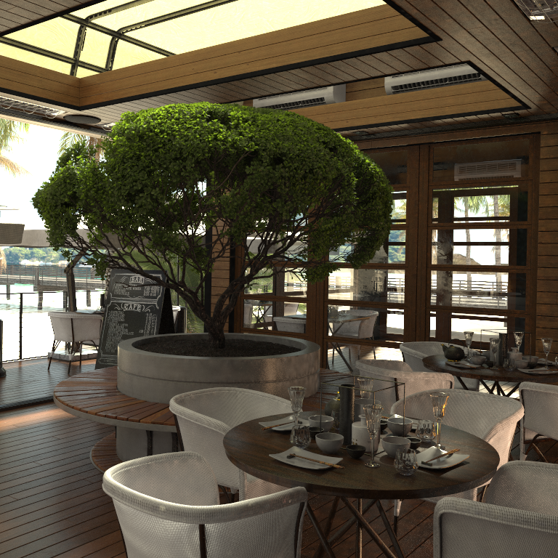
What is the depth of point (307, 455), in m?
2.476
